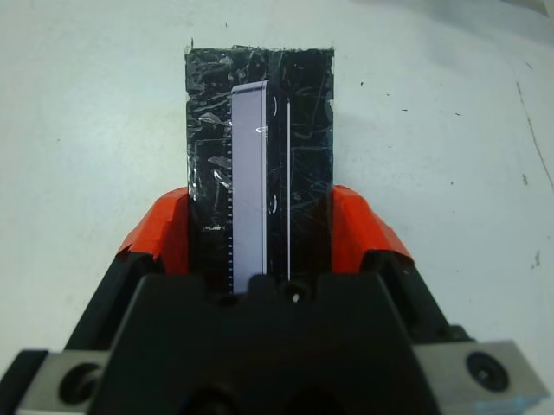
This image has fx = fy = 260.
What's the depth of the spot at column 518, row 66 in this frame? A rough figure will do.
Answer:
19 cm
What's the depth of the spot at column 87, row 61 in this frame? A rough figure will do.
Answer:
15 cm
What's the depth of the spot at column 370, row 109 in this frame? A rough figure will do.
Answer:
16 cm
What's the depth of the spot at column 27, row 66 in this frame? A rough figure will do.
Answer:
15 cm
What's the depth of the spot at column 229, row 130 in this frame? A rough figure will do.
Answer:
11 cm
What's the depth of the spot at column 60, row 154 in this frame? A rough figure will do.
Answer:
14 cm
